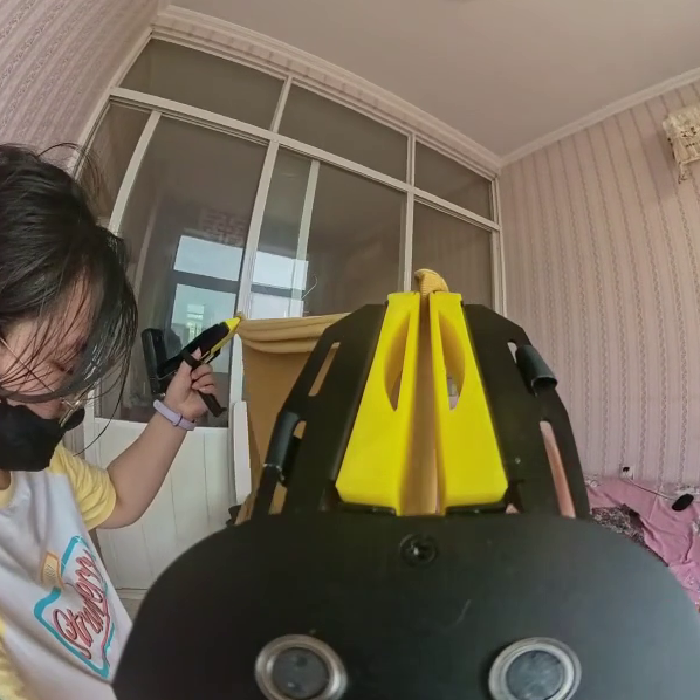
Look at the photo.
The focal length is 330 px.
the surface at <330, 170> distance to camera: 1.902 meters.
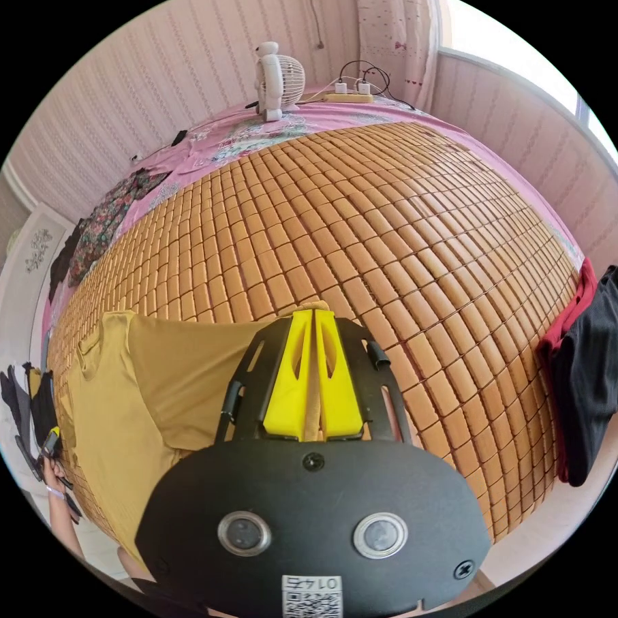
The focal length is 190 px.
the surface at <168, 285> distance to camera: 0.217 meters.
